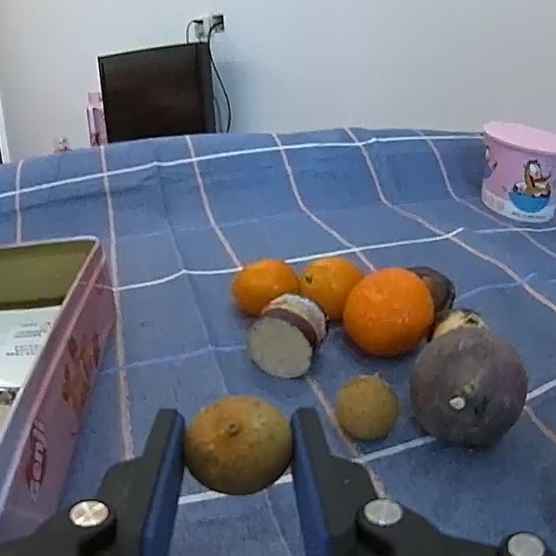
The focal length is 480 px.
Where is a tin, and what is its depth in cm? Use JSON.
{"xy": [86, 316], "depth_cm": 22.9}
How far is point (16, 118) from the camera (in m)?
3.536
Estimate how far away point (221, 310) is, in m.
0.285
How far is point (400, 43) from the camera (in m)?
1.132
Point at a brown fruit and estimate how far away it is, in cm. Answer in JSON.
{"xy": [239, 444], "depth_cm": 10.5}
